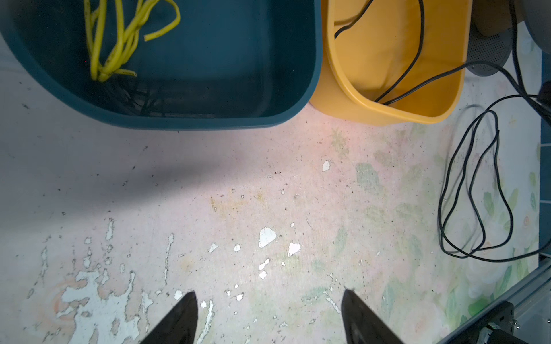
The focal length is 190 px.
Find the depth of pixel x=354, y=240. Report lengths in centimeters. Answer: 24.3
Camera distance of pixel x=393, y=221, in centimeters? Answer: 26.5
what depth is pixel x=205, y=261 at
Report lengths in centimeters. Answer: 18.2
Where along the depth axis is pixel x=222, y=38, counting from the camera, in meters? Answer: 0.171
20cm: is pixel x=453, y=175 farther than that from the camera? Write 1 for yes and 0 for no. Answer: 1
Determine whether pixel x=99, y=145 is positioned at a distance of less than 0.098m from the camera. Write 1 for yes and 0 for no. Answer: 0
